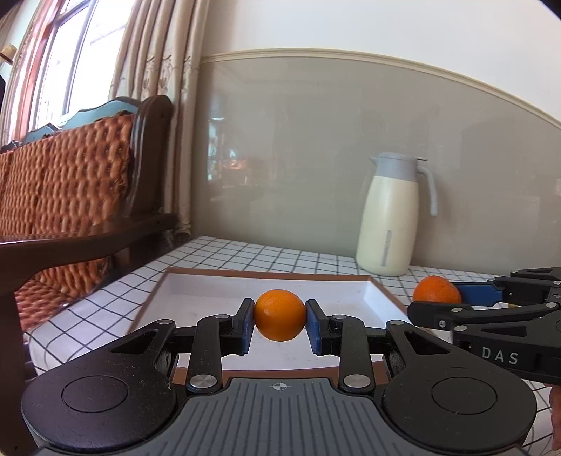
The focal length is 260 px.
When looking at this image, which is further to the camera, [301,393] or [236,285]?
[236,285]

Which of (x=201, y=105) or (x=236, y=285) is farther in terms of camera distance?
(x=201, y=105)

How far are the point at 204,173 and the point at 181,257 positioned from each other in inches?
11.61

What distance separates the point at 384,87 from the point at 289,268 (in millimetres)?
533

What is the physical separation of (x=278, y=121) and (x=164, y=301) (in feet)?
1.771

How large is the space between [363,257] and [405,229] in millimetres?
114

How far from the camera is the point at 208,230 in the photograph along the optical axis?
0.765 m

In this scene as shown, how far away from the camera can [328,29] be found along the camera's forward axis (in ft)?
1.863

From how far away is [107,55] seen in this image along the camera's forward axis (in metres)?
0.819

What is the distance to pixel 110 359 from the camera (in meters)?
0.061

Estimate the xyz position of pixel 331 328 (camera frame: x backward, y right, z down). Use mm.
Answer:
(-105, 21, 36)

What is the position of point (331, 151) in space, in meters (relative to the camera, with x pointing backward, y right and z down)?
(-0.646, 0.133, -0.235)

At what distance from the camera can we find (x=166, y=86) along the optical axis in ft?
2.033

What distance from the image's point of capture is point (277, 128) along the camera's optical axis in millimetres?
660

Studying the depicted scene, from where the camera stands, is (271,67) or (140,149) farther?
(271,67)

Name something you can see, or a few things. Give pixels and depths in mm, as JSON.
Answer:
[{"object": "white tray", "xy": [196, 291], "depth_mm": 383}, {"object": "orange", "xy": [280, 310], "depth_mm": 132}, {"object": "checked tablecloth", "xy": [245, 256], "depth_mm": 595}, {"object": "cream jug", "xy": [388, 217], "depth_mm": 520}]

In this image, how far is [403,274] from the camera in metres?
0.563

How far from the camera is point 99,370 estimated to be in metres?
0.054
